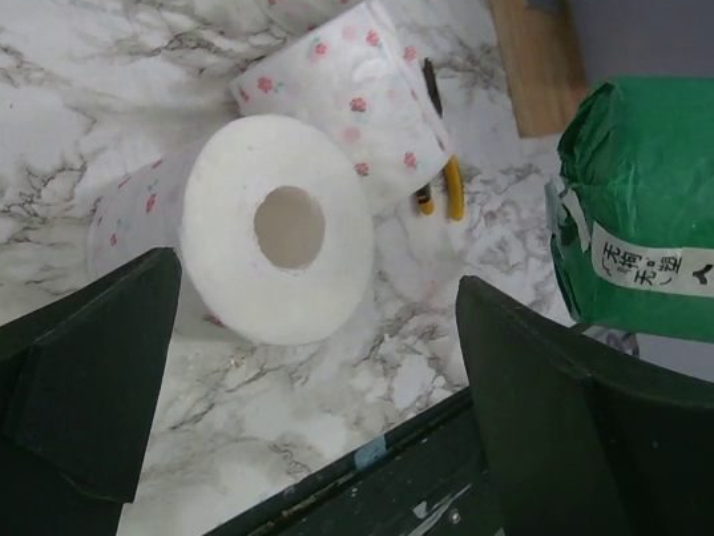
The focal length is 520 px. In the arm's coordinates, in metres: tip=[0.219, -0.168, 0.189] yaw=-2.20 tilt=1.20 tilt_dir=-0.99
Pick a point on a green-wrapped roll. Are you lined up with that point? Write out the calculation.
Green-wrapped roll: at (654, 209)
Where the gripper would land if it went straight down: (194, 297)
Offset right in the picture ≈ 0.106 m
Offset up in the picture ≈ 0.028 m
Picture right, in the arm's axes = (cos(yaw), sin(yaw)) = (cos(-2.20), sin(-2.20)) = (-0.589, -0.808)
Picture up, in the arm's axes = (-sin(yaw), cos(yaw)) = (0.808, -0.589)
Move = offset right × picture right + offset up × picture up = 0.106 × (-0.589, -0.808) + 0.028 × (0.808, -0.589) = (-0.040, -0.102) m
New position = tip + move = (0.219, -0.168) + (-0.040, -0.102) = (0.179, -0.270) m
Distance to move = √((-0.040)² + (-0.102)²) = 0.110 m
Lined up (within 0.02 m)? 0.110 ≥ 0.02, so no
